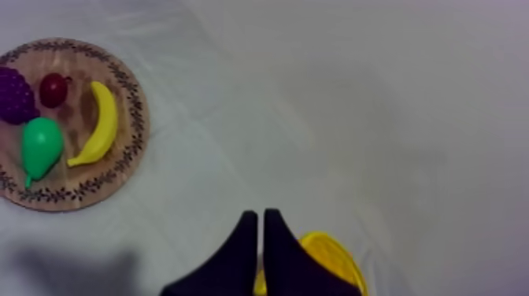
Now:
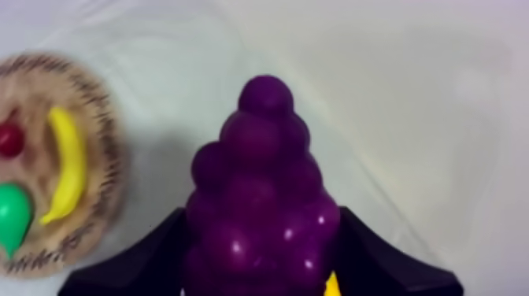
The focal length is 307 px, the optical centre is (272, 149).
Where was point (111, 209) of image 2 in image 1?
[132, 165]
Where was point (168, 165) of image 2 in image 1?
[180, 147]
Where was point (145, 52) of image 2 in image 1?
[165, 67]
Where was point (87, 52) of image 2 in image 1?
[120, 57]
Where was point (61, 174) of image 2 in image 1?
[93, 130]
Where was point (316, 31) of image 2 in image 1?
[294, 68]
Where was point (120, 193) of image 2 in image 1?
[141, 155]
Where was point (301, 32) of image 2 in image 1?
[282, 69]
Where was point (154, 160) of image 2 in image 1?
[169, 140]
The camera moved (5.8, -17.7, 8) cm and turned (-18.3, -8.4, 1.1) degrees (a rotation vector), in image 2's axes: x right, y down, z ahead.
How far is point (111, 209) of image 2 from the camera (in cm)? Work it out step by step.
Same point in image 1: (132, 165)
Lens distortion: too large to triangulate
Depth: about 33.0 cm
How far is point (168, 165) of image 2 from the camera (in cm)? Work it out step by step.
Same point in image 1: (180, 147)
Lens distortion: too large to triangulate
Depth: about 39.3 cm
